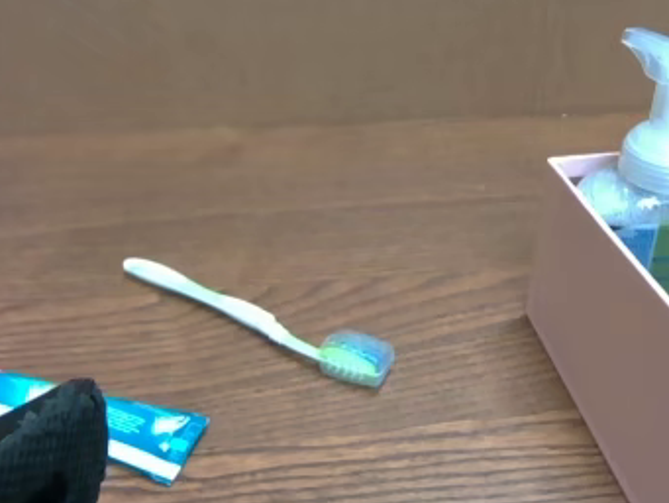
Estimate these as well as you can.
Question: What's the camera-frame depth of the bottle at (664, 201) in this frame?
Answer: 29.6 centimeters

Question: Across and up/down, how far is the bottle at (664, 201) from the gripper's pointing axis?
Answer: right: 11.2 centimeters, then down: 6.4 centimeters

